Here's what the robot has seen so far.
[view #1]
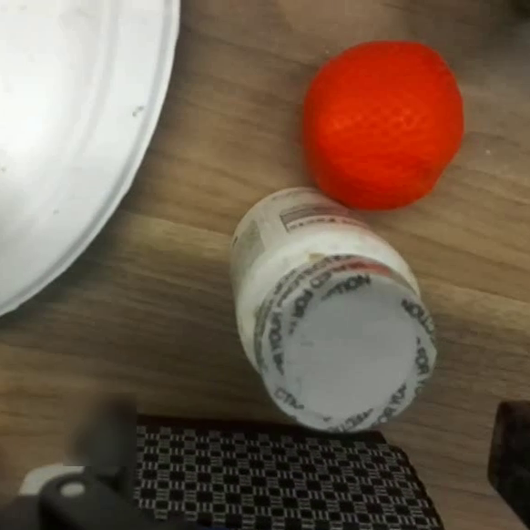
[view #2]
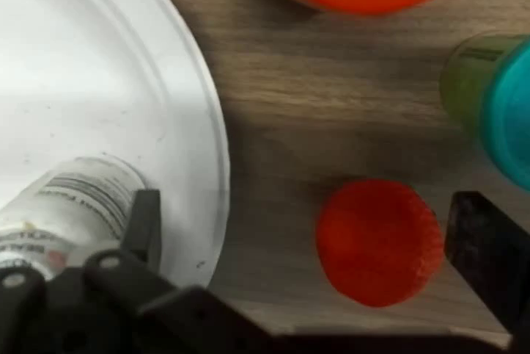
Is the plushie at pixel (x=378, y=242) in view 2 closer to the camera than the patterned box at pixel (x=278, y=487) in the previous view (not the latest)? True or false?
True
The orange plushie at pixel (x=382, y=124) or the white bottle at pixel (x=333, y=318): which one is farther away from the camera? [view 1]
The orange plushie
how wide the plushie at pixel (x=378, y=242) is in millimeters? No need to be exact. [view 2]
43 mm
